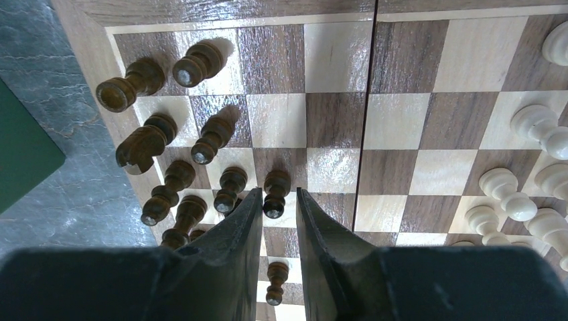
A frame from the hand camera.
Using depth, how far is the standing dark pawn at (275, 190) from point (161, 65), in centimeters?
8.5 cm.
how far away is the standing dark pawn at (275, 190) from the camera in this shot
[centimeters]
15.7 cm.
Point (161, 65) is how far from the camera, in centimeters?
13.9 cm.
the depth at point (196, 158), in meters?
0.138 m.
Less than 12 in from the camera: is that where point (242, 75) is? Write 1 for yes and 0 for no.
1
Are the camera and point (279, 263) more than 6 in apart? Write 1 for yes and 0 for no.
1
